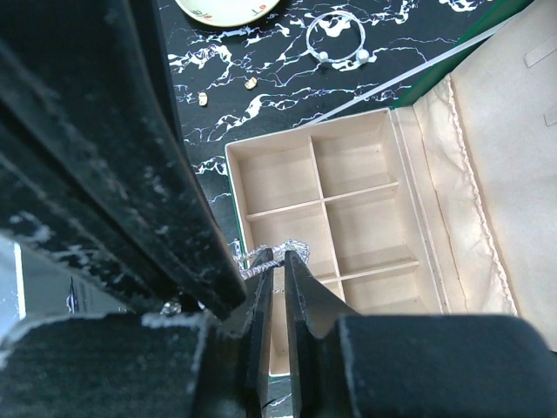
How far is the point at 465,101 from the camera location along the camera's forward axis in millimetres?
267

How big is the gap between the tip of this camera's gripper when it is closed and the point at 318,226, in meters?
0.23

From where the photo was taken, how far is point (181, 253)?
44mm

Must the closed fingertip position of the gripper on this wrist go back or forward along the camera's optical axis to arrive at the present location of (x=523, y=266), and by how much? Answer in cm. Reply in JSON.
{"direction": "forward", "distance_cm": 9.1}

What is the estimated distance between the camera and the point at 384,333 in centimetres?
3.3

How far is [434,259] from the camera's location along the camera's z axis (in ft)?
1.02

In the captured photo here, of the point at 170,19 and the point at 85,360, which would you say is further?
the point at 170,19

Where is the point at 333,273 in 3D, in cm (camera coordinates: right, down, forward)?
(5.4, 6.4, 35.7)

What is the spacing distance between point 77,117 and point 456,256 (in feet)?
1.06

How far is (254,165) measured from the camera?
1.268ft

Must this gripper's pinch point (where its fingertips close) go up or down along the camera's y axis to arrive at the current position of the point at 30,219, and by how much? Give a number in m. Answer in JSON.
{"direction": "up", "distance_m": 0.019}

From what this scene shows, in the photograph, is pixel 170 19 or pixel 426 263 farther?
pixel 170 19

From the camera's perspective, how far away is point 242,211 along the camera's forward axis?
34.6cm

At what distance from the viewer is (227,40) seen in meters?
0.42

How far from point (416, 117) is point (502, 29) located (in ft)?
0.35

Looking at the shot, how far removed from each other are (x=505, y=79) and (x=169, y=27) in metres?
0.38

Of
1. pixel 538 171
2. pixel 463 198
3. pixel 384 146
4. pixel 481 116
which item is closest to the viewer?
pixel 538 171

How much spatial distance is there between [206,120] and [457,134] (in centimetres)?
27.0

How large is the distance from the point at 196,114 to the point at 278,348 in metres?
0.28

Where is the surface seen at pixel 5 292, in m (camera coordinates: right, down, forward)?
(-0.326, 0.094, 0.397)

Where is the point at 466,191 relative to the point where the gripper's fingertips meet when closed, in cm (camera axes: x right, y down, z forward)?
(15.1, -3.7, 12.5)

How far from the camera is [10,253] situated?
403mm

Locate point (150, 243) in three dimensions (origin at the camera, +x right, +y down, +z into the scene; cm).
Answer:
(-1.6, 0.4, 4.0)

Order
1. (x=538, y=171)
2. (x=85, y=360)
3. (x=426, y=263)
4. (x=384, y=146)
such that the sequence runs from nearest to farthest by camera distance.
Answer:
(x=85, y=360) → (x=538, y=171) → (x=426, y=263) → (x=384, y=146)

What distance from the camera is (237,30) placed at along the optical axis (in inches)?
16.41

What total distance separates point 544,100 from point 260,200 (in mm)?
261

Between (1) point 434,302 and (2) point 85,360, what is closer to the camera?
(2) point 85,360
